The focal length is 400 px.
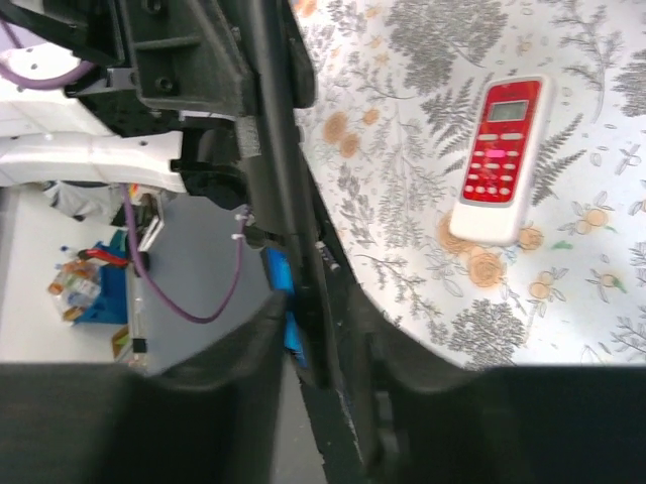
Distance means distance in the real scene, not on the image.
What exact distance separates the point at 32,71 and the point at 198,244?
406 millimetres

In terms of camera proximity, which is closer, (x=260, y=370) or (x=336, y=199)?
(x=260, y=370)

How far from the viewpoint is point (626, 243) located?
9.76 inches

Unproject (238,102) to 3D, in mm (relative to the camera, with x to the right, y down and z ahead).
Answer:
(-25, -43, 119)

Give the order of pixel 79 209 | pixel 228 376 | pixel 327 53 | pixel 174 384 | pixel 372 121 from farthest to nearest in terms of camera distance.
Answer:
pixel 79 209
pixel 327 53
pixel 372 121
pixel 228 376
pixel 174 384

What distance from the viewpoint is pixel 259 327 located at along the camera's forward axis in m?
0.10

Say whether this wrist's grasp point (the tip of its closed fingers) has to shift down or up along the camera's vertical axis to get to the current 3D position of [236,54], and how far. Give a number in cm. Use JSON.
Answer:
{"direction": "up", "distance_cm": 7.7}

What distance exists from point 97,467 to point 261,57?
11.4cm

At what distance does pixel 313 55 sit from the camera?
53.3 centimetres

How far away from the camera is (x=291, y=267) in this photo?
0.445 ft

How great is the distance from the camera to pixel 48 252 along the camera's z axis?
218.2 centimetres

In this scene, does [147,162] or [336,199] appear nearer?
[147,162]

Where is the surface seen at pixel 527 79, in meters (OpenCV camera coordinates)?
(0.154, -0.127, 0.297)

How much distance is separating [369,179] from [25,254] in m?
2.36

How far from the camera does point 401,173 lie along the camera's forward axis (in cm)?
38.8

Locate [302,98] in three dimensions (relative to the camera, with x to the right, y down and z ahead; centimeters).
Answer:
(-0.7, -4.7, 12.7)

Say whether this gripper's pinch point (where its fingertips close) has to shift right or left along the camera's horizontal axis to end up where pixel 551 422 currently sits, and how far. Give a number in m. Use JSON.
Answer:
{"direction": "right", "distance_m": 0.020}

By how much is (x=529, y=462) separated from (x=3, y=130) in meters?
0.42

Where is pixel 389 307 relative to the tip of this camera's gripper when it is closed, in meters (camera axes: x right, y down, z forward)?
(0.062, 0.037, 0.220)

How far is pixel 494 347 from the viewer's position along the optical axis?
0.29 metres

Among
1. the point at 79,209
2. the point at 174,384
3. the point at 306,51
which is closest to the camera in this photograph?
the point at 174,384

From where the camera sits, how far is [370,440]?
82 mm

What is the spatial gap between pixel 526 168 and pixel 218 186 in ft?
0.94

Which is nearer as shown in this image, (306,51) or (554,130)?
(306,51)

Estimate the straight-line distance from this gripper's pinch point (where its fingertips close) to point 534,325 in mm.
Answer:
200

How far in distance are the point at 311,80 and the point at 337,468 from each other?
0.37 m

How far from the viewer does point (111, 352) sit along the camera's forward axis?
7.143ft
